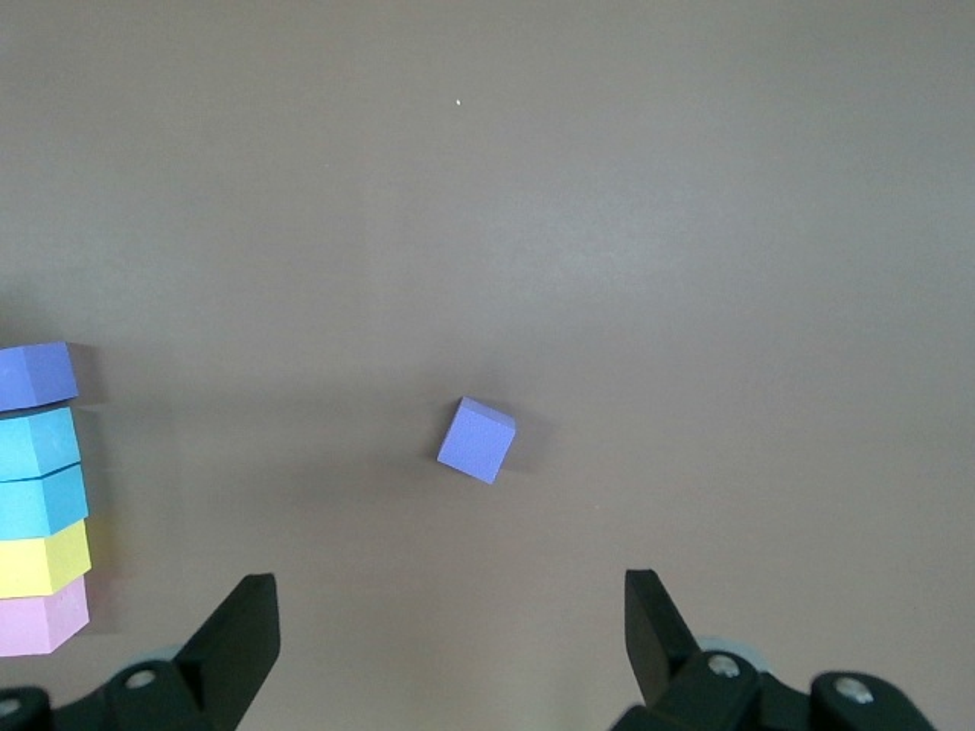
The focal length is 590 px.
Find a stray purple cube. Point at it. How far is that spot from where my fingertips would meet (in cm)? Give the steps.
Where the fingertips would meet: pixel (452, 582), depth ≈ 16.4 cm
Stray purple cube: pixel (479, 439), depth ≈ 58.0 cm
Forward = object depth - fingertip depth = 58.0 - 16.4 = 41.6 cm
Right of the fingertips ≈ -0.1 cm
Down from the fingertips ≈ 1.0 cm
Distance = √(forward² + right² + down²) = √(41.6² + (-0.1)² + 1.0²) = 41.6 cm
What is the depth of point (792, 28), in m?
0.586
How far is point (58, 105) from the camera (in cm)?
59.9
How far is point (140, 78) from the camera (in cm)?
59.5
